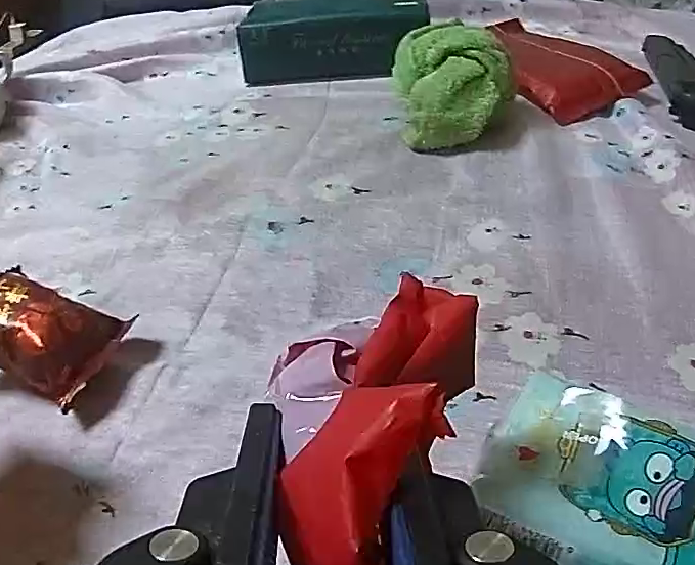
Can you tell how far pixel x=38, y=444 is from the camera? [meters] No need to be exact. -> Roughly 0.20 m.
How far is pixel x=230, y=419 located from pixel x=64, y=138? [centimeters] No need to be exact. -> Around 30 cm, point to point.
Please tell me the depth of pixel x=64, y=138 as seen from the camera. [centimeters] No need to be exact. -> Roughly 41 cm.
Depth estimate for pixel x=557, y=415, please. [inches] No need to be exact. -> Depth: 7 in.
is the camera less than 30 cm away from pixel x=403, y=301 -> yes
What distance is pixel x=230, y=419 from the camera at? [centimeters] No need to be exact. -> 20 cm or so.
